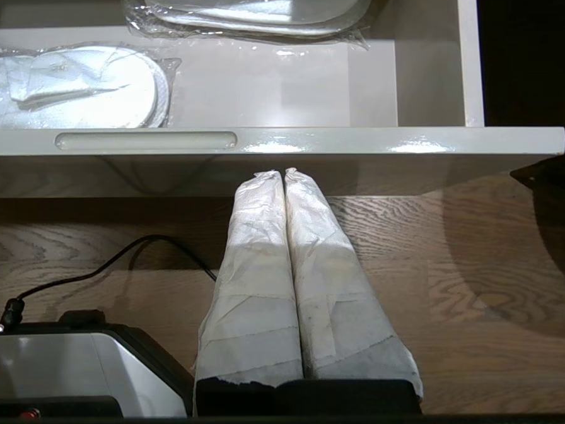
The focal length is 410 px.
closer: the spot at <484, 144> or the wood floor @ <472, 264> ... The spot at <484, 144>.
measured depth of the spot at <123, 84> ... 43.4 cm.
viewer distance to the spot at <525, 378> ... 84.7 cm.
